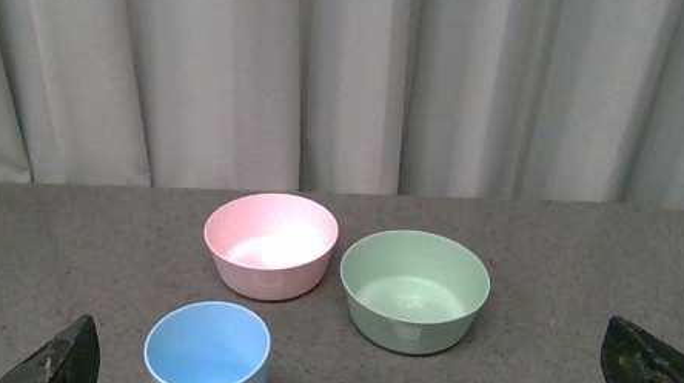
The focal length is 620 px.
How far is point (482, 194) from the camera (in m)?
0.717
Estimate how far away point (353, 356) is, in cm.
48.1
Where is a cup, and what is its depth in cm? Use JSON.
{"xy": [205, 353], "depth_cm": 41.8}
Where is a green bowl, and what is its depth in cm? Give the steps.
Pixel: (418, 286)
Edges: (347, 293), (487, 293)
Size in the image = 487 − 347 = 140 px
Actual size ≈ 11.3 cm
Depth = focal length × actual size / size in the image = 620 × 11.3 / 140 = 50.0 cm
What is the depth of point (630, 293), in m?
0.551
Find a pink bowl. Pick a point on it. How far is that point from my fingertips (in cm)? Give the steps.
Where the fingertips would meet: pixel (335, 333), depth ≈ 10.0 cm
Pink bowl: pixel (271, 240), depth ≈ 60.9 cm
Ahead = object depth − fingertip depth = 60.9 − 10.0 = 50.9 cm
Right of the fingertips ≈ -2.4 cm
Down from the fingertips ≈ 2.2 cm
Straight-line distance = √(ahead² + right² + down²) = √(50.9² + (-2.4)² + 2.2²) = 51.0 cm
